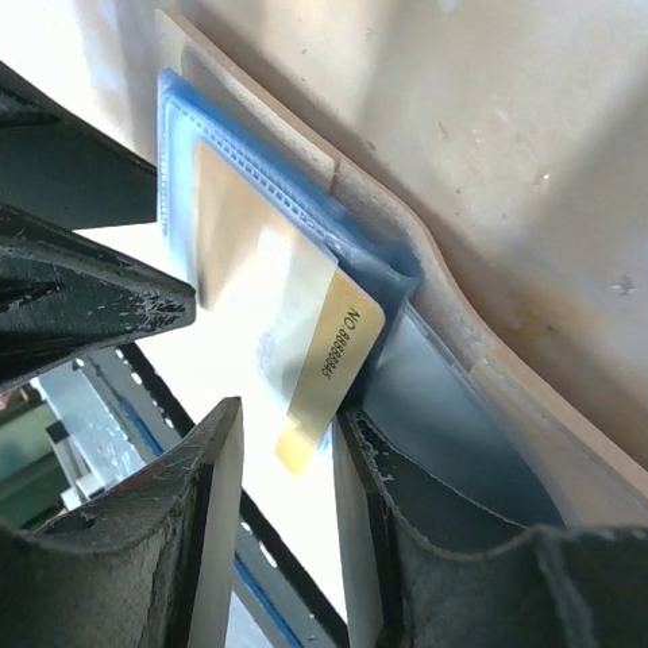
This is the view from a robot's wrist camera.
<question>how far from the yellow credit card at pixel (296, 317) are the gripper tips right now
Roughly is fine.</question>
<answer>around 0.03 m</answer>
